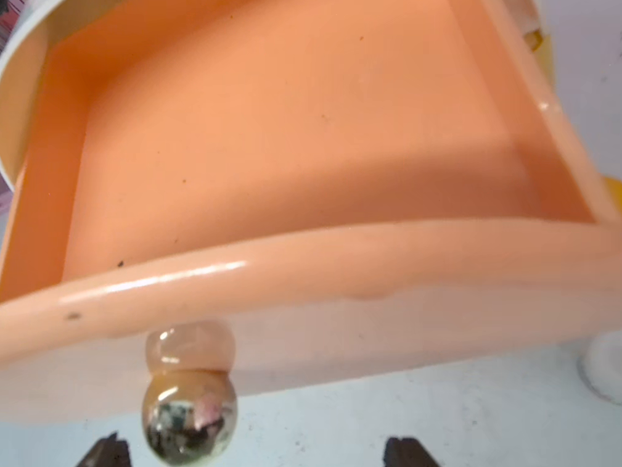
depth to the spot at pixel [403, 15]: 15.1cm
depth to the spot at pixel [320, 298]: 7.0cm
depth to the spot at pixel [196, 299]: 6.8cm
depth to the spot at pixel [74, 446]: 35.4cm
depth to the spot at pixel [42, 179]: 17.1cm
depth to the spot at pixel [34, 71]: 17.2cm
